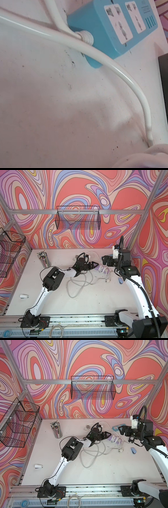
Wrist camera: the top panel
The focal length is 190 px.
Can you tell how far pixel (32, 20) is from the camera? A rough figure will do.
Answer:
roughly 6 inches
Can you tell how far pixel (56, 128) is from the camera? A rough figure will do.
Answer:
roughly 6 inches
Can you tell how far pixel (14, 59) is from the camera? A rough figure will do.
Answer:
roughly 5 inches
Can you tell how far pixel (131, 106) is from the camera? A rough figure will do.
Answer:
roughly 9 inches
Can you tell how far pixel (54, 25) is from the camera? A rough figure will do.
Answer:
roughly 7 inches
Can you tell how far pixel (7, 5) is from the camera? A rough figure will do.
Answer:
roughly 6 inches
